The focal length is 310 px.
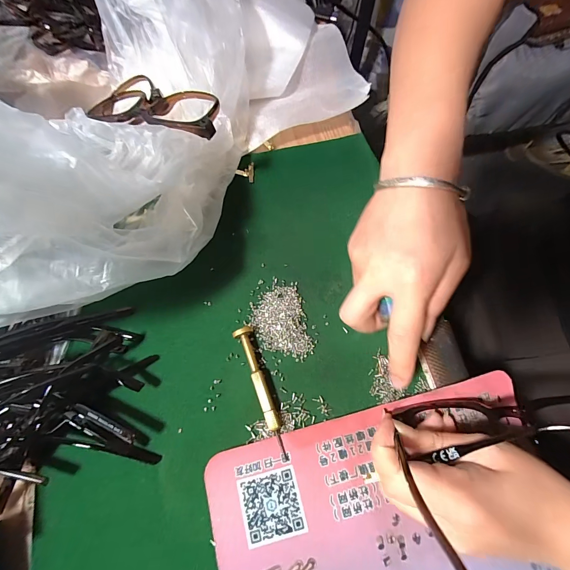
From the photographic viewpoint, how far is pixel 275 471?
21.4 cm

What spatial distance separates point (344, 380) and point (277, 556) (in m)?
0.118

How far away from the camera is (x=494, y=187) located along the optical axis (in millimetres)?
1369

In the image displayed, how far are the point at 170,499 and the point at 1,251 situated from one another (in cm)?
18.2

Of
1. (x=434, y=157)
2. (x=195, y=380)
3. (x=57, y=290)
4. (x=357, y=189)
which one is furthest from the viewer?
(x=357, y=189)

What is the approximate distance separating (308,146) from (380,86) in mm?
1209

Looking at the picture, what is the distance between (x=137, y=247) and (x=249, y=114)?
19.1 centimetres

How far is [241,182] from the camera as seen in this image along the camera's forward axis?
11.68 inches

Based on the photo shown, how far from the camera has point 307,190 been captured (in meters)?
0.298

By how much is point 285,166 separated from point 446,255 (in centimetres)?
18.1

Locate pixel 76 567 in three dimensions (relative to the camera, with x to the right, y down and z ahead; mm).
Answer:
(-131, 178, 199)

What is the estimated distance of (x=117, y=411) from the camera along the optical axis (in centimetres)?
23.1

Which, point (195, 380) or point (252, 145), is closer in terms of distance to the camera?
point (195, 380)

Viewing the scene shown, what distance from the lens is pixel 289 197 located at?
11.61 inches

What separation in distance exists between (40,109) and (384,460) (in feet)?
1.484

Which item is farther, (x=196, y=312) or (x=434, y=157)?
(x=196, y=312)

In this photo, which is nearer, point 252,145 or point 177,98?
point 177,98

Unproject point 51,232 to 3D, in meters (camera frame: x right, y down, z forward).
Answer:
(-0.116, -0.026, 0.156)

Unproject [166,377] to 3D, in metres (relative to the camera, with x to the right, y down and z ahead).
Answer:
(-0.090, 0.070, 0.238)

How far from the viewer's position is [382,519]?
8.11 inches

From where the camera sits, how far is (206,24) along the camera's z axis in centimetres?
25.1

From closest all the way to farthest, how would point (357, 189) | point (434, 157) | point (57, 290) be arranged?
point (57, 290) → point (434, 157) → point (357, 189)

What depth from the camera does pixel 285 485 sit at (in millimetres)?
212
